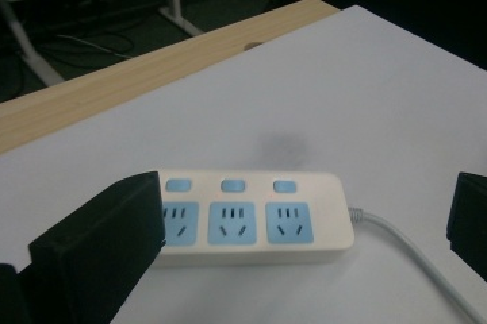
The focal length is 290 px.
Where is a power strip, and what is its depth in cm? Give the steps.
Position in the image: (245, 218)
Edges: (254, 172), (254, 263)
Apparent span = 263 - 172 = 91 px
True span ≈ 7.3 cm
Distance from the camera = focal length · true span / apparent span = 290 · 7.3 / 91 = 23.3 cm
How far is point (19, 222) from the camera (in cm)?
22.3
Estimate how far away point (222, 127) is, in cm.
31.4
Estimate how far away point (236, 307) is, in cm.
21.0
